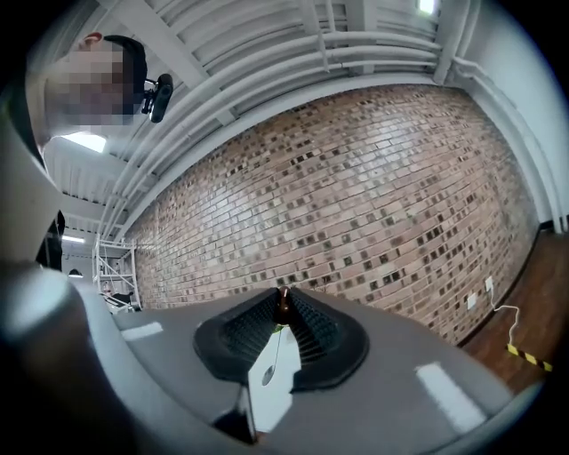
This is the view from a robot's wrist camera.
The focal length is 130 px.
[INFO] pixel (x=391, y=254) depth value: 62 centimetres
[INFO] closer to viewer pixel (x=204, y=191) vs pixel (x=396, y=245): pixel (x=396, y=245)
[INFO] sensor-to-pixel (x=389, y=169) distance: 69 centimetres
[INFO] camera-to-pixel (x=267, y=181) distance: 90 centimetres
